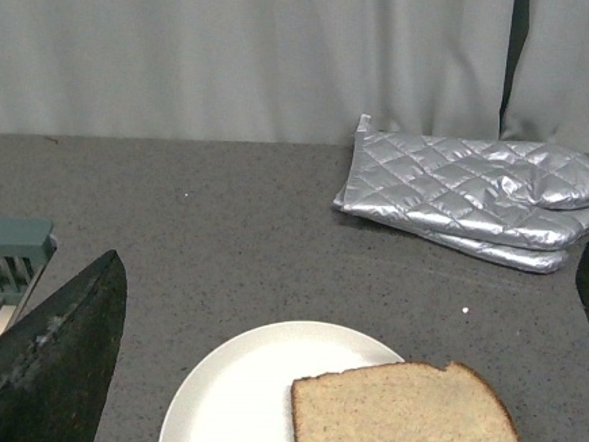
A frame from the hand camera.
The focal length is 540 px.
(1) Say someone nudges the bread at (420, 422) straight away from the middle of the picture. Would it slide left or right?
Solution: right
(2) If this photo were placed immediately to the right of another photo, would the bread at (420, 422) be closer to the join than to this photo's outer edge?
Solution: no
